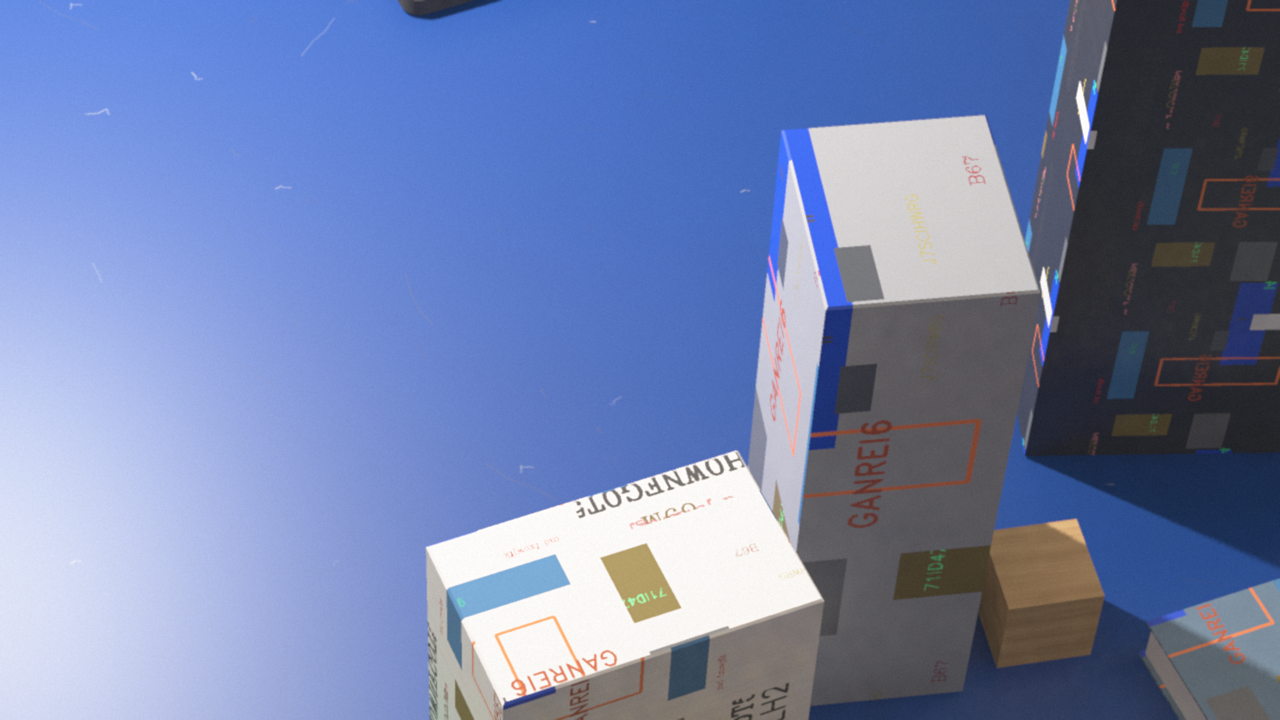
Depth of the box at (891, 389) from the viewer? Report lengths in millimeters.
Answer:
About 994 millimeters
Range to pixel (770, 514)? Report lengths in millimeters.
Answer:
About 970 millimeters
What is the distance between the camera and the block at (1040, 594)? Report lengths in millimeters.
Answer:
About 1113 millimeters
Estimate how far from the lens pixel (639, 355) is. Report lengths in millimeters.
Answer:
About 1227 millimeters
